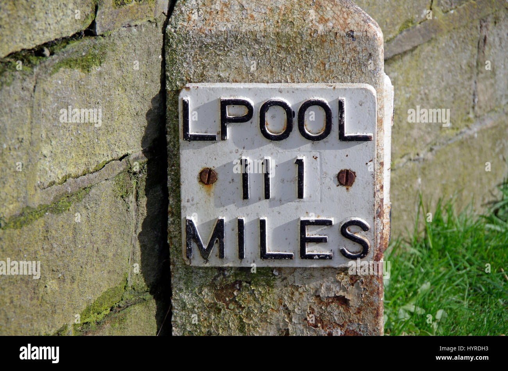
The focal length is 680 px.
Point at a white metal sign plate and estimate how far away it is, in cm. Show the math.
Position in the image: (278, 174)
Edges: (180, 179), (375, 169)
Size in pixels = √((375 - 180)² + (179 - 169)²) = 195 px
Physical size ≈ 29.0 cm
Distance from the camera = focal length · physical size / size in pixels = 680 · 29.0 / 195 = 101.1 cm
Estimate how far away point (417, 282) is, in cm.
126.7
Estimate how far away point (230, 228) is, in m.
1.024
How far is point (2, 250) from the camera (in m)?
0.863
